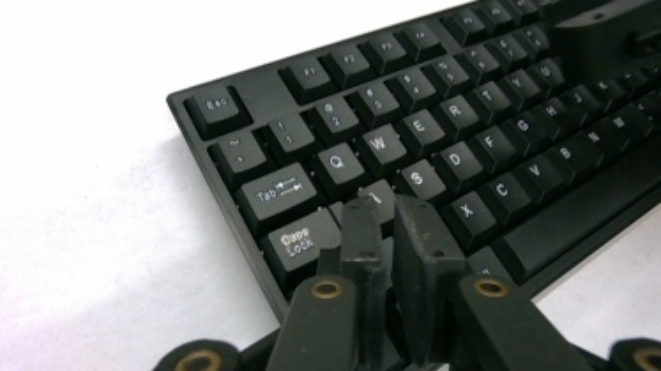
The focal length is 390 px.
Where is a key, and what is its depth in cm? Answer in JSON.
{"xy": [276, 196], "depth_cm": 12.7}
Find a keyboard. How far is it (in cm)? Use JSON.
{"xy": [432, 110], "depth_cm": 15.8}
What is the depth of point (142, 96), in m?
0.16
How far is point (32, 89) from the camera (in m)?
0.15
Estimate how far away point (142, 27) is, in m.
0.17
